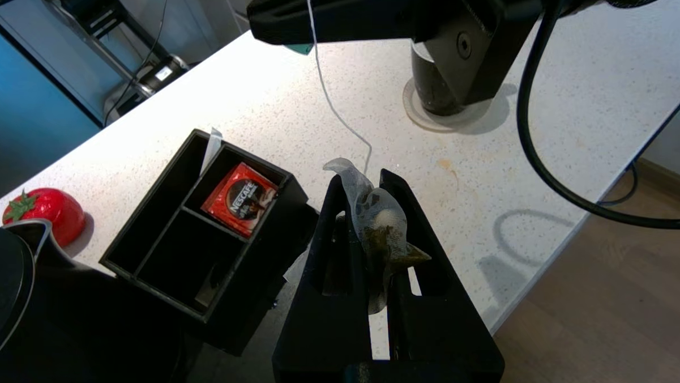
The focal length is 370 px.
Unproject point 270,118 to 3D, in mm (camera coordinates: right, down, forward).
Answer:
(-98, -104, 530)

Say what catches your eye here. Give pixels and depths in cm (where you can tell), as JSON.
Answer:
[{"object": "compartment box", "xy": [161, 259], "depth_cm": 35.6}, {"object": "teal tag", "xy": [299, 49]}, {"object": "red sachet", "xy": [240, 191], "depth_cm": 39.4}, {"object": "tea bag", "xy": [378, 219]}]

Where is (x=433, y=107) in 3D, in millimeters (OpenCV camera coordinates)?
(117, -104, 464)

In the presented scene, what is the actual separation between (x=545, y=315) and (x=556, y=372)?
14.9 cm

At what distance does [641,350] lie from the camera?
0.97 meters

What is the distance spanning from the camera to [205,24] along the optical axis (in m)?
1.66

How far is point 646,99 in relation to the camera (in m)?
0.44

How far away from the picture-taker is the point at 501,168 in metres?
0.43

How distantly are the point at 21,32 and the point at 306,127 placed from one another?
1389mm

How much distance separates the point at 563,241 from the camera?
1.230ft

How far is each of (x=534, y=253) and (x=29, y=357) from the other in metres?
0.43

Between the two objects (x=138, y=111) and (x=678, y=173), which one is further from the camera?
(x=678, y=173)

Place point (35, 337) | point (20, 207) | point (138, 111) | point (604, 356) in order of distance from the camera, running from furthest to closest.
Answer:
1. point (604, 356)
2. point (138, 111)
3. point (20, 207)
4. point (35, 337)

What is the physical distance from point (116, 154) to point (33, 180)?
133mm

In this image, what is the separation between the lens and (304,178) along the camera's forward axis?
46.6 centimetres

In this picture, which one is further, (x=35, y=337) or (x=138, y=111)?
(x=138, y=111)

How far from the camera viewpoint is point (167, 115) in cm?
56.8

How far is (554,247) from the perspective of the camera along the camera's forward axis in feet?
1.22
